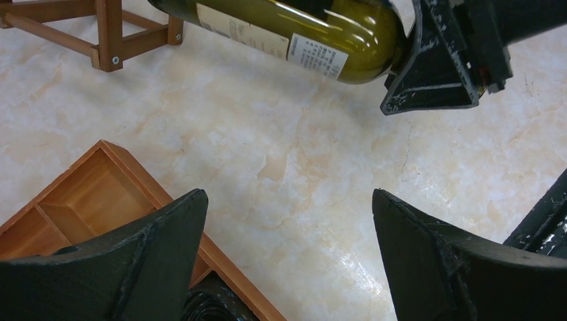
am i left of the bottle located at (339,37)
yep
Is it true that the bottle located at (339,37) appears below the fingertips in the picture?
nope
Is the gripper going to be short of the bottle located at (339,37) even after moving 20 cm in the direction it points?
nope
